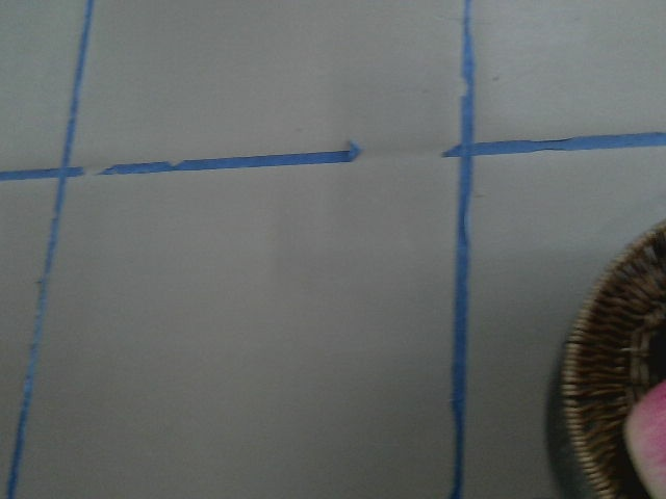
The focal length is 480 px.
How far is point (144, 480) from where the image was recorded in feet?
1.338

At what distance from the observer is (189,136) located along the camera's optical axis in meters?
0.454

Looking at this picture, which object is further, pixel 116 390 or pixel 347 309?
pixel 116 390

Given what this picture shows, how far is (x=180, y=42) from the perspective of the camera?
0.477 m

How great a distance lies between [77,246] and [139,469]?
21.7cm

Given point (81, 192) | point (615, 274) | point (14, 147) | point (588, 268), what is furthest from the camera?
point (14, 147)

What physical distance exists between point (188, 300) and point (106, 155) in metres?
0.178

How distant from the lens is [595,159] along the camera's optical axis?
350 mm

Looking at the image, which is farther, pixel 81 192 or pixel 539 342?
pixel 81 192

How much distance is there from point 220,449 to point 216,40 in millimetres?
374

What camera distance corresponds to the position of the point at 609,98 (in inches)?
13.95

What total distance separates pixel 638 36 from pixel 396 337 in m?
0.288

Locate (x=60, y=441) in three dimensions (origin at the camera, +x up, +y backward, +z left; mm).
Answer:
(-177, -438, 250)

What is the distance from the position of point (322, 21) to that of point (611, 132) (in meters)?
0.259

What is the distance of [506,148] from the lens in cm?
36.9

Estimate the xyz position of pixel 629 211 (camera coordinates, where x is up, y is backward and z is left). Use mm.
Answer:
(26, -338, -208)

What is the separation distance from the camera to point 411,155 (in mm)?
390

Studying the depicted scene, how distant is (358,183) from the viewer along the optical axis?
0.398 m

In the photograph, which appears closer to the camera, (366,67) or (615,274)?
(615,274)

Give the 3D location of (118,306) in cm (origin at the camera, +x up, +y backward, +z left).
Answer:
(-5.4, -44.5, 20.0)

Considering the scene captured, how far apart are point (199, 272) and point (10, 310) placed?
0.214 metres

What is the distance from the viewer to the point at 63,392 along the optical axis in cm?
44.6

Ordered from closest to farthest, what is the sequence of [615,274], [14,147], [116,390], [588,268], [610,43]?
[615,274]
[588,268]
[610,43]
[116,390]
[14,147]
